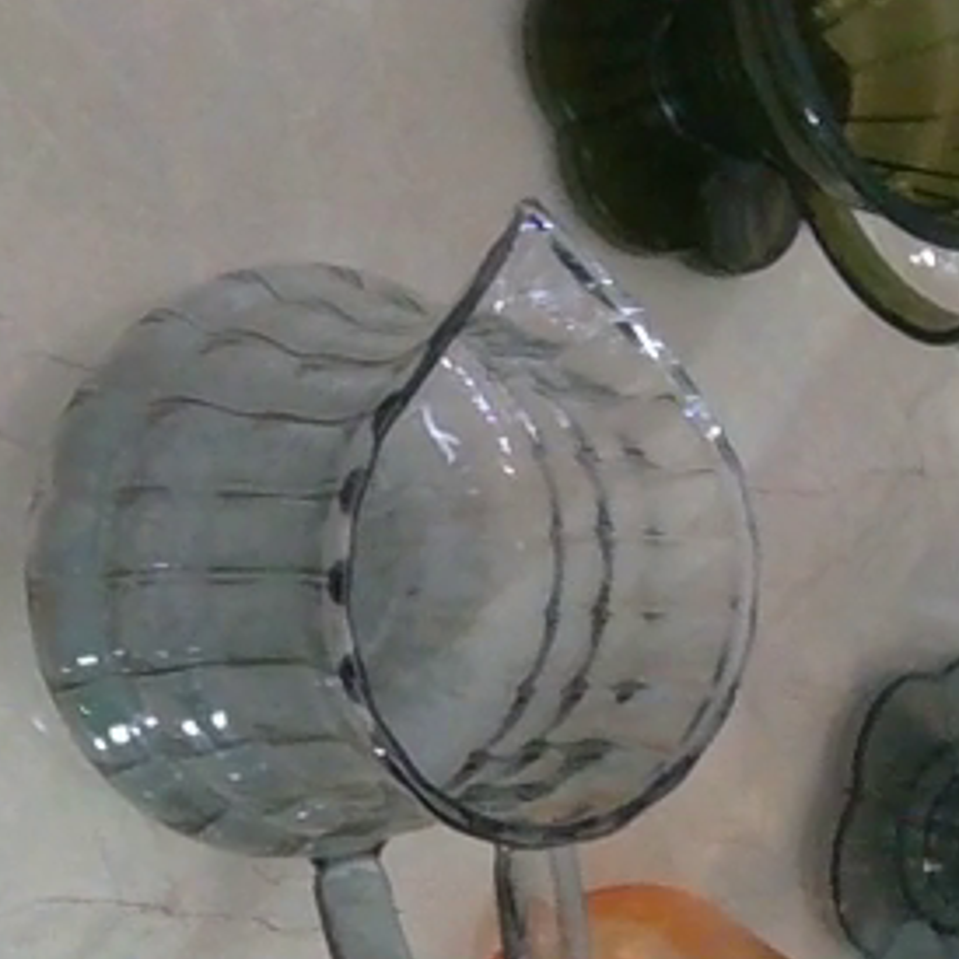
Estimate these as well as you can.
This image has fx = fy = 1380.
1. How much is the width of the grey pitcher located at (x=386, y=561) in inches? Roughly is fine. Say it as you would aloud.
five inches
